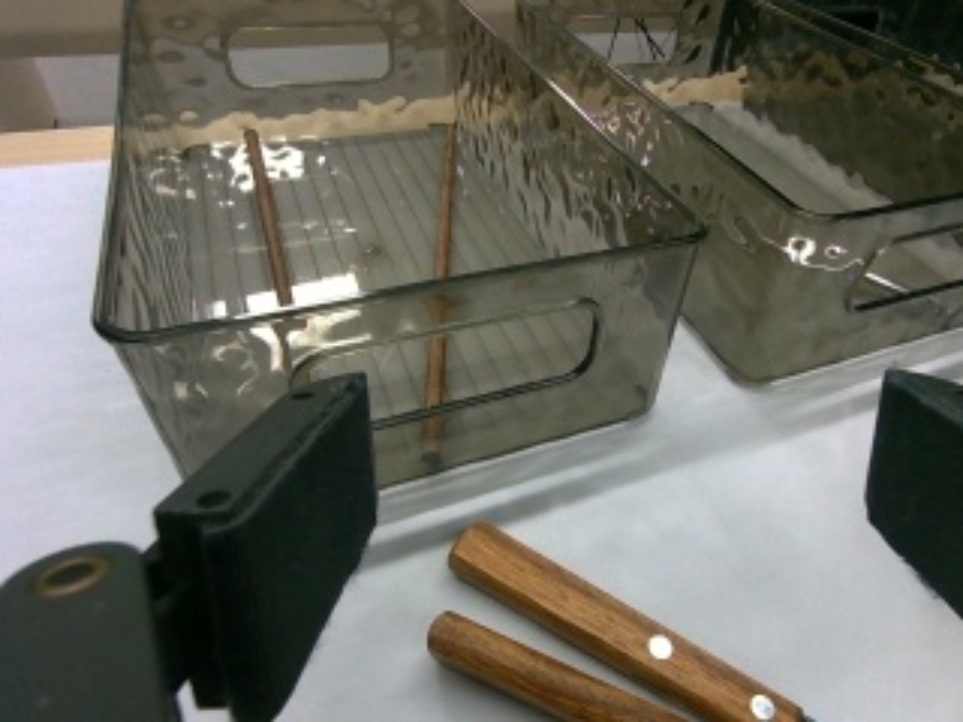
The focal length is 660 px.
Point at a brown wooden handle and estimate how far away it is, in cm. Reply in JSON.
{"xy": [495, 564], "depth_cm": 17.7}
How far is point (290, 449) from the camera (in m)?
0.075
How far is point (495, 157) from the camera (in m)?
0.343
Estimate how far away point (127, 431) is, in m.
0.212
